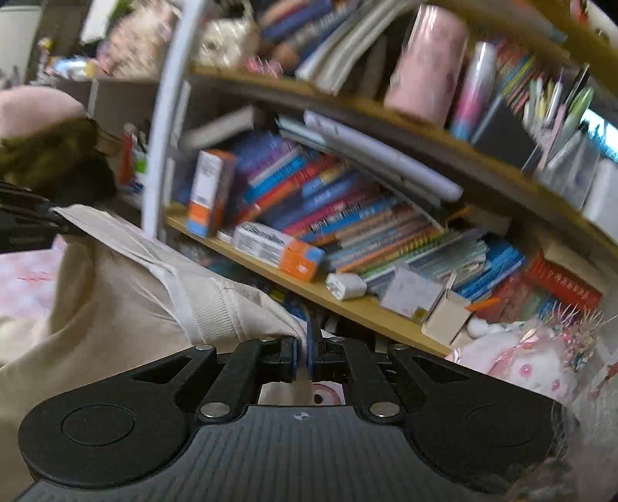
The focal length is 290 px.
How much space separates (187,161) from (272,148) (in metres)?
0.176

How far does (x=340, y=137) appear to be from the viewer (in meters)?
0.356

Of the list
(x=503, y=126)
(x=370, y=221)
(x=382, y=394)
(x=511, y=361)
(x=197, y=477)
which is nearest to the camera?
(x=197, y=477)

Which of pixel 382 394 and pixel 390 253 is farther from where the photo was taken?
pixel 390 253

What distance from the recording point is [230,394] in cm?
6.1

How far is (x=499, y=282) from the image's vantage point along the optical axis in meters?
0.381

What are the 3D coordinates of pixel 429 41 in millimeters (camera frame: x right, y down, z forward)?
(156, -259, 247)

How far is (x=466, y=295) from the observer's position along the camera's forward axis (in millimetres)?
406

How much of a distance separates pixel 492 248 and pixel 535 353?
0.664ft

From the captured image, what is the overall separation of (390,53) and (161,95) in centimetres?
37.6

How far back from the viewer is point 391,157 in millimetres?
332

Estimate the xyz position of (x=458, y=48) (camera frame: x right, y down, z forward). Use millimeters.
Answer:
(199, -262, 250)

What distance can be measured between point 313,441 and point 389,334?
41.3cm

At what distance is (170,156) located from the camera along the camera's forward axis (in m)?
0.466

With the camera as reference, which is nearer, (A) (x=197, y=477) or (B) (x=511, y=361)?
(A) (x=197, y=477)

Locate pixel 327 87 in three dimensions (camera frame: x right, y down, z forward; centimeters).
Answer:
(3.3, -20.3, 30.1)

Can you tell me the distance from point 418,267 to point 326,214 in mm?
170

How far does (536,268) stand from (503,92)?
0.279 metres

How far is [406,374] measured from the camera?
7.0 cm

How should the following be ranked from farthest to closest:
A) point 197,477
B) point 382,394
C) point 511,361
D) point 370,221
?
point 370,221 → point 511,361 → point 382,394 → point 197,477

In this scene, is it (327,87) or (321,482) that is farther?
(327,87)

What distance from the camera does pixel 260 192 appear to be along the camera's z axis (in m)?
0.488

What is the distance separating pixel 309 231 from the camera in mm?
477
